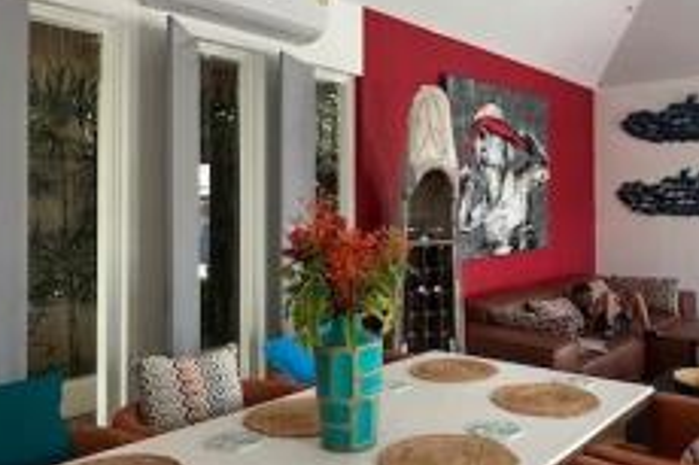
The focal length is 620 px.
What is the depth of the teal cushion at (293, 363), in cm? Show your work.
Opposite edges: (291, 334), (291, 382)
True span ≈ 21.7 cm
Span in pixels = 382 − 334 = 48 px
Depth = focal length × true span / span in pixels = 620 × 21.7 / 48 = 280.3 cm
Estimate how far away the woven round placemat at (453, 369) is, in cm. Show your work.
Opposite edges: (409, 371), (496, 367)
True span ≈ 34.3 cm
Span in pixels = √((496 − 409)² + (371 − 367)²) = 87 px
Depth = focal length × true span / span in pixels = 620 × 34.3 / 87 = 244.4 cm
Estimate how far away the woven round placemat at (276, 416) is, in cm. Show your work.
Opposite edges: (244, 416), (320, 416)
True span ≈ 23.3 cm
Span in pixels = 320 − 244 = 76 px
Depth = focal length × true span / span in pixels = 620 × 23.3 / 76 = 190.1 cm
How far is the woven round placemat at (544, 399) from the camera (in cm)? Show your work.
Opposite edges: (490, 399), (599, 399)
True span ≈ 35.9 cm
Span in pixels = 599 − 490 = 109 px
Depth = focal length × true span / span in pixels = 620 × 35.9 / 109 = 204.2 cm
